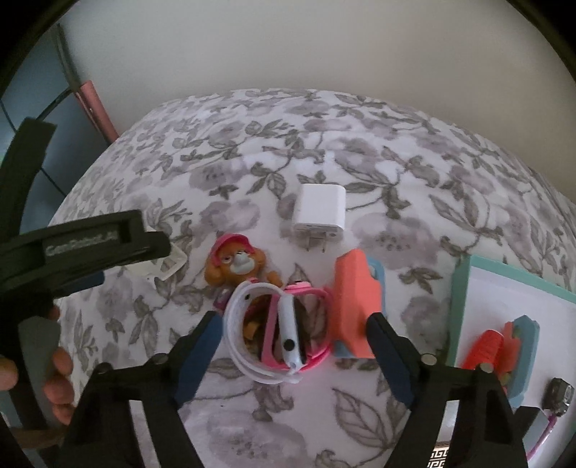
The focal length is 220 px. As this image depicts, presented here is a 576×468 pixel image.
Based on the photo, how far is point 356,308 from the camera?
121mm

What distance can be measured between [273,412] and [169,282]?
0.475 feet

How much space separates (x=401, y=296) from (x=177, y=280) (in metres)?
0.190

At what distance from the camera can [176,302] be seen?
0.566ft

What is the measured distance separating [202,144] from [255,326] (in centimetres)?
29.5

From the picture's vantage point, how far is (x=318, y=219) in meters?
0.162

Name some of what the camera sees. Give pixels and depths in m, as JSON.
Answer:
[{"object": "teal-framed white tray", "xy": [464, 288], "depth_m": 0.116}, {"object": "charger", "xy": [320, 211], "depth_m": 0.166}, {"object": "coral-and-blue block", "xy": [355, 302], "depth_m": 0.123}, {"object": "white-and-pink smartwatch", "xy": [284, 331], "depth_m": 0.106}, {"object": "pink cap", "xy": [231, 242], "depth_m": 0.156}]

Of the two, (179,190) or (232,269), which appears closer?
(232,269)

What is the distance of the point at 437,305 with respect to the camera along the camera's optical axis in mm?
141

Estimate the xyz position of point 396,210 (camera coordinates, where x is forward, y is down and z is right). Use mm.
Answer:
(185, -40, 96)

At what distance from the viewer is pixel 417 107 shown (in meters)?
0.298

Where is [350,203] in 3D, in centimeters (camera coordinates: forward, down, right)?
(19.7, -4.7, 5.4)

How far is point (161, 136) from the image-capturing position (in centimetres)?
36.1

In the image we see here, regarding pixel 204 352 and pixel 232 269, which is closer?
pixel 204 352

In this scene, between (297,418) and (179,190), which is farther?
(179,190)

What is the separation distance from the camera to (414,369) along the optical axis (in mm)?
63

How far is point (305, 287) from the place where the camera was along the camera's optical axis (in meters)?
0.146

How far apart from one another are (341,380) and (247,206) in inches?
6.86
